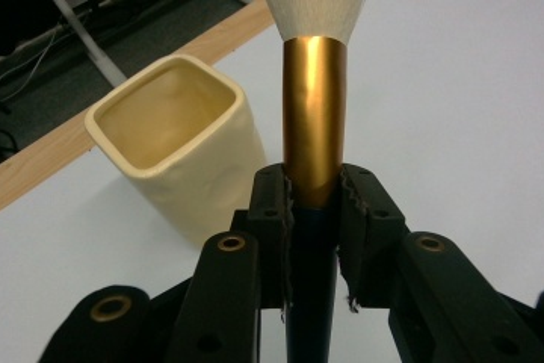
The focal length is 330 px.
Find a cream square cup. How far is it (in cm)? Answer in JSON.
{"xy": [171, 127], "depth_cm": 25.2}
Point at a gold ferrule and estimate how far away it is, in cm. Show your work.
Location: (313, 53)
Opposite edges: (314, 37), (314, 206)
Apparent span = 206 - 37 = 169 px
True span ≈ 4.3 cm
Depth = focal length × true span / apparent span = 330 × 4.3 / 169 = 8.4 cm
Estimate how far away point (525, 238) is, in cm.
23.3
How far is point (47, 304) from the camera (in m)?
0.26
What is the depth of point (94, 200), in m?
0.31
